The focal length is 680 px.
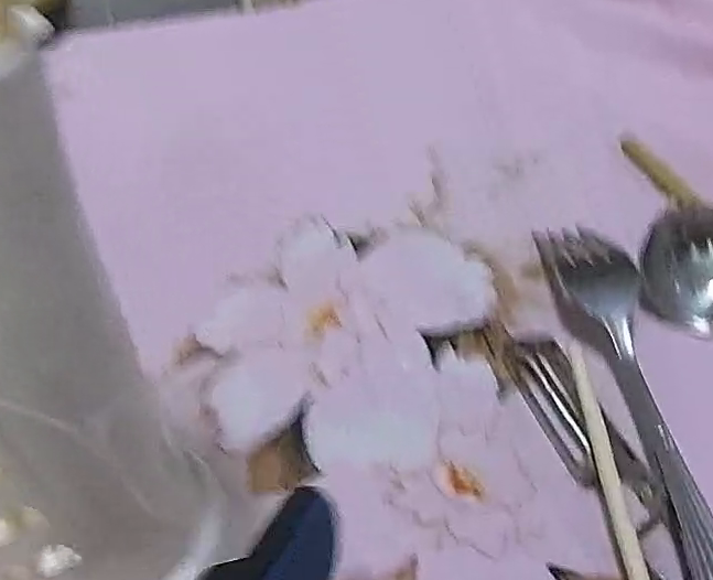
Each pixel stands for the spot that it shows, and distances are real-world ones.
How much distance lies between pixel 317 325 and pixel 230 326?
30 mm

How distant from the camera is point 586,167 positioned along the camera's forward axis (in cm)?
27.0

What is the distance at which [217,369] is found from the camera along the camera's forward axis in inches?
8.16

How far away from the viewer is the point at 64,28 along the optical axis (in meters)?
0.696

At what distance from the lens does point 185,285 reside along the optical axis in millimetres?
237

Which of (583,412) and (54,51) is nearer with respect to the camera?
(583,412)

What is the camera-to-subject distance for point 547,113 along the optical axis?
0.994ft

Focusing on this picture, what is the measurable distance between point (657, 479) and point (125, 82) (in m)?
0.340

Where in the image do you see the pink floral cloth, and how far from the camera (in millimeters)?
[374, 149], 288 millimeters

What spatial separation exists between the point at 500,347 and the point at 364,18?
10.62 inches

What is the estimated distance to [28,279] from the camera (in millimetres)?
92

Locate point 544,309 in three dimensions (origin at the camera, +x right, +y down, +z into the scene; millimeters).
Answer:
(61, 6, 214)

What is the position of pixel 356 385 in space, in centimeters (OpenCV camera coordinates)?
(0.0, 2.7, 19.5)

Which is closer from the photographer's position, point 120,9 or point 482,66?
point 482,66

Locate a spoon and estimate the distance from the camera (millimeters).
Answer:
(704, 270), 195 millimeters

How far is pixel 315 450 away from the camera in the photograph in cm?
18.0

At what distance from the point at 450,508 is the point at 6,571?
107 millimetres

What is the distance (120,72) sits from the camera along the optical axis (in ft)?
1.232

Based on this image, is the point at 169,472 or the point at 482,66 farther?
the point at 482,66
